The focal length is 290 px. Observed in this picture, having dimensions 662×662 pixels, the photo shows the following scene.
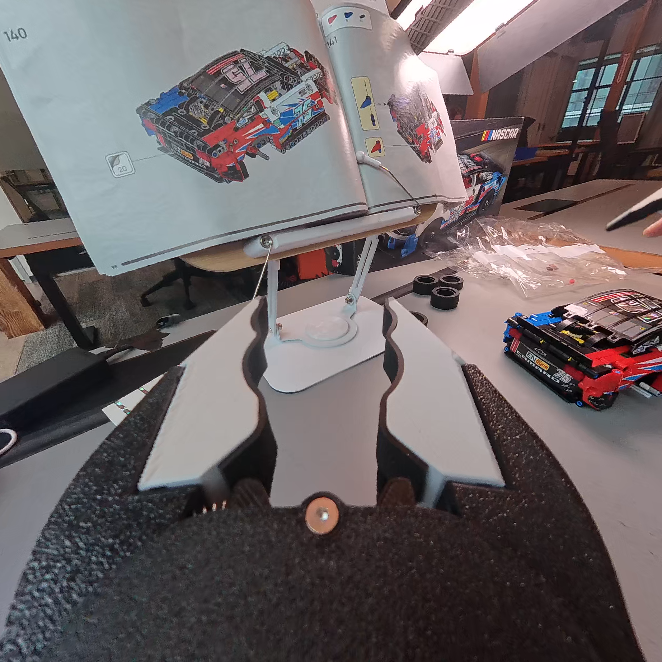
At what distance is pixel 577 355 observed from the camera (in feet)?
0.893

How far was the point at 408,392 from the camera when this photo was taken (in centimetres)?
8.3

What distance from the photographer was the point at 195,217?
0.760ft

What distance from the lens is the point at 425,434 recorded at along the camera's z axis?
0.071 meters

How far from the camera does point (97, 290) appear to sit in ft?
8.335

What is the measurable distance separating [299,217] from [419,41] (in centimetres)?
37.8

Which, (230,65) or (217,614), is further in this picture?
(230,65)

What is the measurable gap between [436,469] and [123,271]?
263 millimetres

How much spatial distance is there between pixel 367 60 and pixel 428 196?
0.148 meters

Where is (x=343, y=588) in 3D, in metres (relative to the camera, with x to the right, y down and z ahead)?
(0.002, 0.039, 0.044)

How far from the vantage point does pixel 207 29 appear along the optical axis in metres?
0.228

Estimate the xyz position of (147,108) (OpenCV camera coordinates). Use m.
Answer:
(-0.137, -0.166, 0.216)

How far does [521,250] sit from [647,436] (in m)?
0.399

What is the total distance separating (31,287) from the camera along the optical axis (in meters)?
2.659

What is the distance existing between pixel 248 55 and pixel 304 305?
1.066 ft

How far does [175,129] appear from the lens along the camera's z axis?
0.730ft

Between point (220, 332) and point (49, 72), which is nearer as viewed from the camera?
point (220, 332)

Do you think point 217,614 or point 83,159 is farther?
point 83,159

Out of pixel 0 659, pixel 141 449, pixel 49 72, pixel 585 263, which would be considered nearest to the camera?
pixel 0 659

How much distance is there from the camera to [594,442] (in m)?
0.251

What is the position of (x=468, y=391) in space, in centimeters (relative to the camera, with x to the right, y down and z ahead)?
(3.9, 1.7, 8.3)

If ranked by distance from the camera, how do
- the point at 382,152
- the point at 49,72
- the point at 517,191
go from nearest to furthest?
1. the point at 49,72
2. the point at 382,152
3. the point at 517,191

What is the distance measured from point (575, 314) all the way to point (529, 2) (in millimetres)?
525
